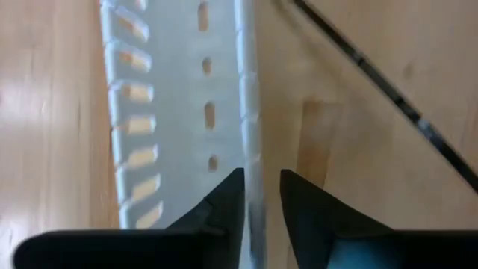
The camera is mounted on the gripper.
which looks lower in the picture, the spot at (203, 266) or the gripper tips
The spot at (203, 266)
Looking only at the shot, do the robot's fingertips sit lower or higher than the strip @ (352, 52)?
Lower
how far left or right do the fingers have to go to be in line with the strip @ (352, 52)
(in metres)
0.048 metres to the right
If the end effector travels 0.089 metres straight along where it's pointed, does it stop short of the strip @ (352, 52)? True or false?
False
